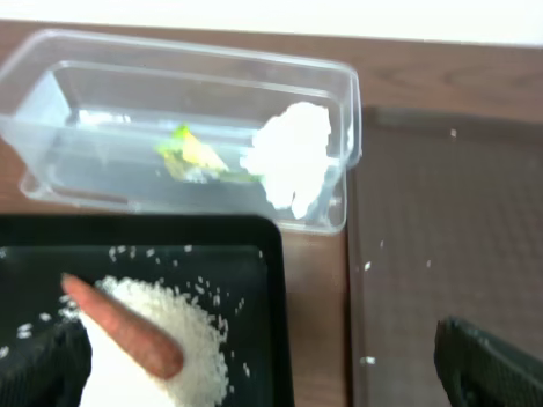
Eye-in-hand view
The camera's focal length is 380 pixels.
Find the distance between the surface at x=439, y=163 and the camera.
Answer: 43.5 cm
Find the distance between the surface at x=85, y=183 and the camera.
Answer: 35.7 cm
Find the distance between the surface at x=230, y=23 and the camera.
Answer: 58.7 cm
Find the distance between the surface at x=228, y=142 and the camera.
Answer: 43.1 cm
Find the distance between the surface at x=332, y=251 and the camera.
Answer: 35.6 cm
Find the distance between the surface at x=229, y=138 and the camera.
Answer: 43.5 cm
